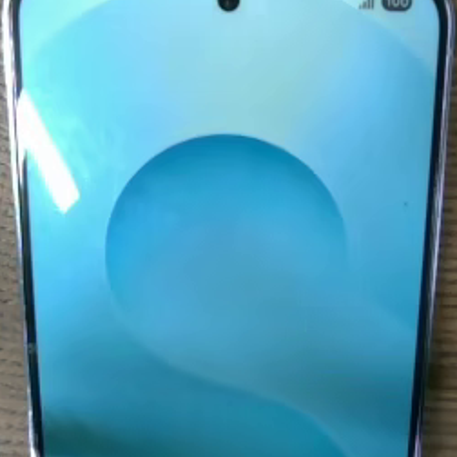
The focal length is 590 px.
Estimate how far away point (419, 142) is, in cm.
9.9
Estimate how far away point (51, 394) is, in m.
0.106
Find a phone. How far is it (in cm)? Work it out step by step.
Location: (225, 87)
Edge pixels: (22, 276), (434, 276)
Size in pixels = 434 − 22 = 412 px
Actual size ≈ 7.2 cm
Distance = focal length × actual size ÷ size in pixels = 590 × 7.2 ÷ 412 = 10.3 cm
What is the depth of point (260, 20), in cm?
9.3
